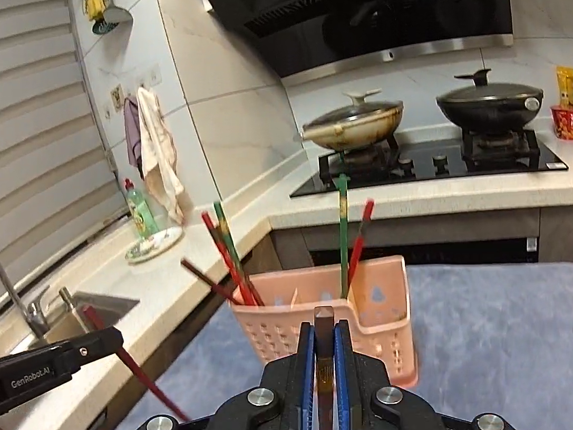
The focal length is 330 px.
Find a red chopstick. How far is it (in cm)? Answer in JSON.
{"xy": [369, 206], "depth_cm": 32.0}
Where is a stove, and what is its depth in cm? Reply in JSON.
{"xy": [386, 163], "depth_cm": 92.1}
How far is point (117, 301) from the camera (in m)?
0.65
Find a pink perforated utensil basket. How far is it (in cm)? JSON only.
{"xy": [380, 315], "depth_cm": 37.3}
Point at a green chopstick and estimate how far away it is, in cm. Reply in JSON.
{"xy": [342, 246], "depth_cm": 32.5}
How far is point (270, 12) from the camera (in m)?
0.81
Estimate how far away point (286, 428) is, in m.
0.07
